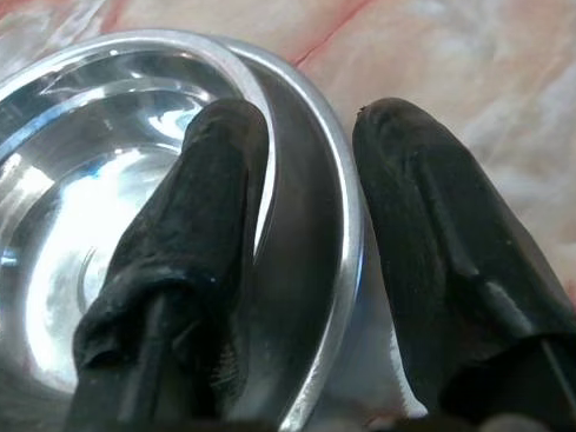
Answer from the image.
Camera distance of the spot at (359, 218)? roughly 11.0 centimeters
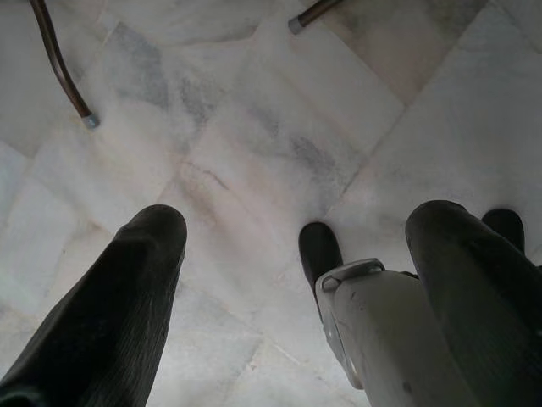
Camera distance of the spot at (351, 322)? roughly 19.1 centimeters
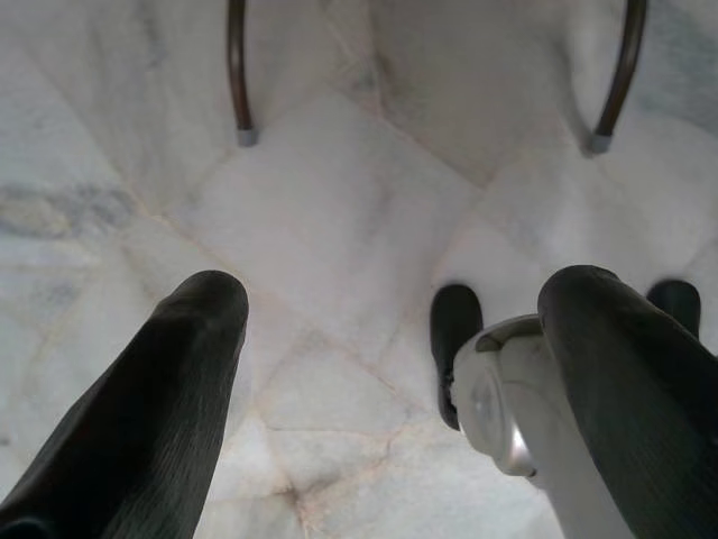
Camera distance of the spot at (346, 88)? roughly 57.2 centimeters
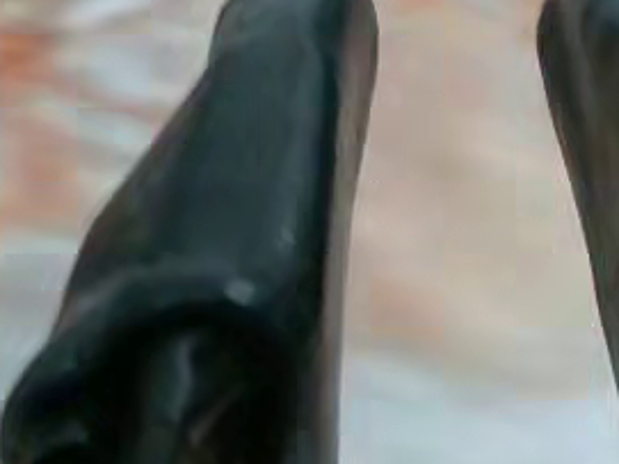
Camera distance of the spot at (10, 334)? roughly 24.2 centimeters
